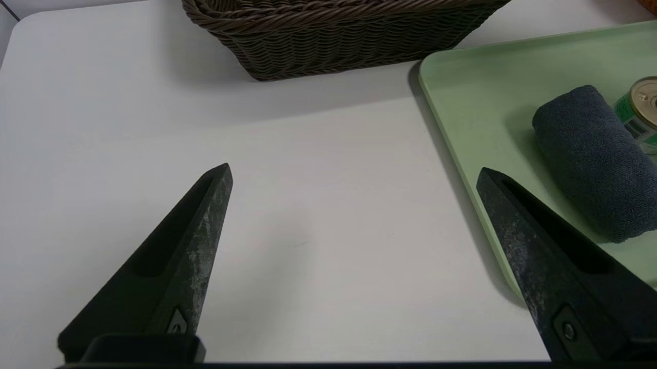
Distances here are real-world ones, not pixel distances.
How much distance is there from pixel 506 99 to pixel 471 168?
0.321ft

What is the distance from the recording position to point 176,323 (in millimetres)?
74

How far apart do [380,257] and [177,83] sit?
10.67 inches

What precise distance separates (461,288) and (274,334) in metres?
0.145

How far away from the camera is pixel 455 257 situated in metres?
0.264

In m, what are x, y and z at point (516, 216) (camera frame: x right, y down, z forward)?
(0.056, 0.009, 0.097)

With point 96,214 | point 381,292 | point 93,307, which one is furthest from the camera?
point 96,214

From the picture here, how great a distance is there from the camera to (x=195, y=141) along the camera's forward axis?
1.022ft

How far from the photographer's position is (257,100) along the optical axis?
335 mm

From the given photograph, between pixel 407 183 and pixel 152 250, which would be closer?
pixel 152 250

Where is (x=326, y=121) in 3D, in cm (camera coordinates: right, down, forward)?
(-0.1, -6.4, 32.4)

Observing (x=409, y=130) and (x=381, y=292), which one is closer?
(x=381, y=292)

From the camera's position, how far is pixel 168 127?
1.046ft

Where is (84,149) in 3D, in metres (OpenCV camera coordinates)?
(-0.228, -0.035, 0.306)

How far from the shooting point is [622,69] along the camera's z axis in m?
0.358

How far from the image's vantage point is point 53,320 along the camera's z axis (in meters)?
0.239

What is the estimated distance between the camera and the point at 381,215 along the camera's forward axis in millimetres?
280

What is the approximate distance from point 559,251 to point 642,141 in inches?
12.48

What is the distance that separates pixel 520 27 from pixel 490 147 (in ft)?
0.633

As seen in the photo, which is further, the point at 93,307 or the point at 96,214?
the point at 96,214

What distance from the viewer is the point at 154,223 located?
274 millimetres

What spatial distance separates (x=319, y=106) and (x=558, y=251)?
0.277 meters

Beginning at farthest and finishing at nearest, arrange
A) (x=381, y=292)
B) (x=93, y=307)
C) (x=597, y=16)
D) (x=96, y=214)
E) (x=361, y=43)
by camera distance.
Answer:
(x=597, y=16) → (x=361, y=43) → (x=96, y=214) → (x=381, y=292) → (x=93, y=307)
